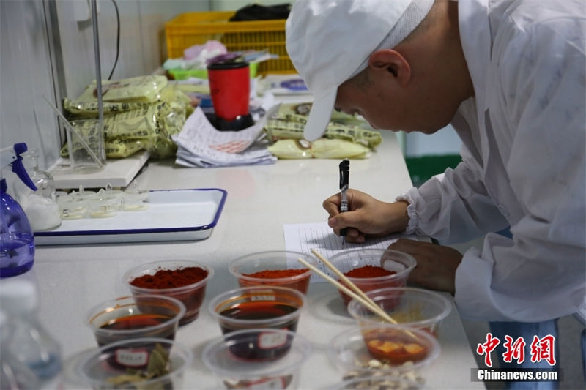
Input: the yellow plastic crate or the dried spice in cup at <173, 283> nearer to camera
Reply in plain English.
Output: The dried spice in cup.
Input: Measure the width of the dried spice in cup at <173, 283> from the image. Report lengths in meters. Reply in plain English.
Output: 0.10 m, roughly.
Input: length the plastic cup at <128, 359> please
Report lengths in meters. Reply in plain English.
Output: Approximately 0.13 m.
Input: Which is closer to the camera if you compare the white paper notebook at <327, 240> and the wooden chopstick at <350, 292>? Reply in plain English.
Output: The wooden chopstick is closer to the camera.
